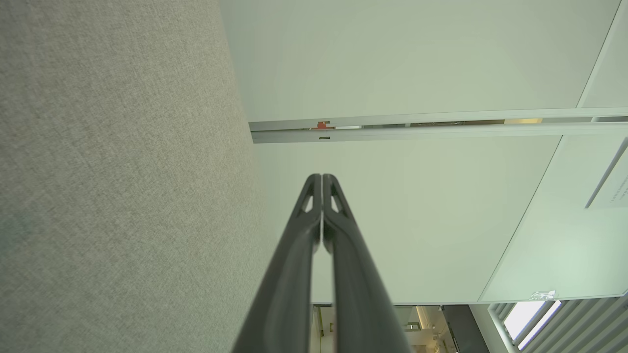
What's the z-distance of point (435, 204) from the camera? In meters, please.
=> 0.867 m.
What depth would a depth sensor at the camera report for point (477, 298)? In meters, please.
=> 1.148 m.
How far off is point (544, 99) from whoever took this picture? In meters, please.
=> 0.650 m.
